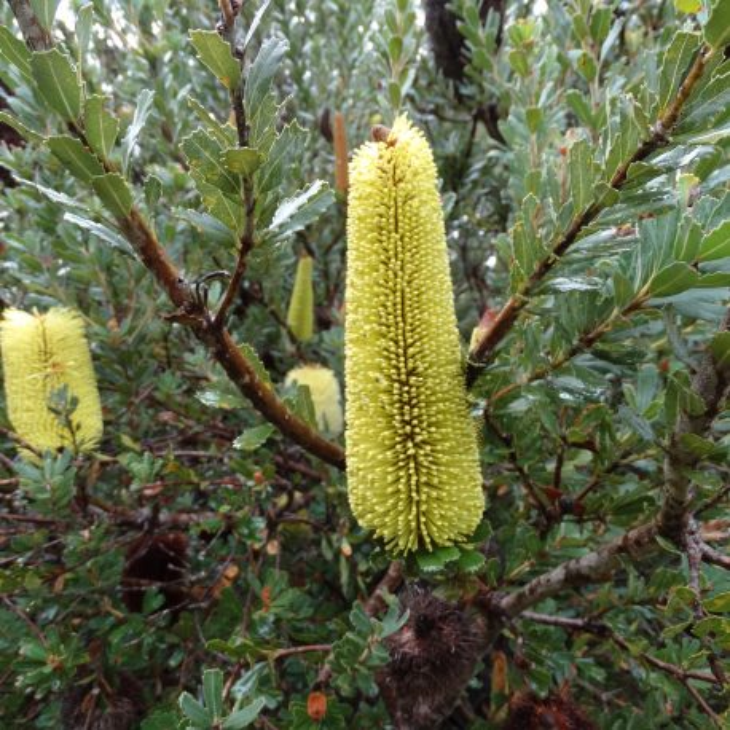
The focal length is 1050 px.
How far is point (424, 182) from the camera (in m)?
0.527
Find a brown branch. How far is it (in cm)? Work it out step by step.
Pixel: (582, 220)
Endpoints: (467, 380), (710, 51)
Span in pixels = √((710 - 467)² + (380 - 51)²) = 409 px
Actual span ≈ 19.8 cm
Distance = focal length · actual span / span in pixels = 1050 · 19.8 / 409 = 50.8 cm
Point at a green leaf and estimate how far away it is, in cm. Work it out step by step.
Pixel: (136, 126)
Endpoints: (123, 168), (149, 90)
Span in pixels = √((149 - 123)² + (168 - 90)²) = 82 px
Actual span ≈ 3.9 cm
Distance = focal length · actual span / span in pixels = 1050 · 3.9 / 82 = 49.9 cm
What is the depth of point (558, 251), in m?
0.498
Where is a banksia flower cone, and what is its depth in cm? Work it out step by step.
Pixel: (404, 354)
Endpoints: (397, 121), (416, 549)
Span in pixels = √((416 - 397)² + (549 - 121)²) = 428 px
Actual span ≈ 21.7 cm
Distance = focal length · actual span / span in pixels = 1050 · 21.7 / 428 = 53.2 cm
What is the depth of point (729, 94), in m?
0.444
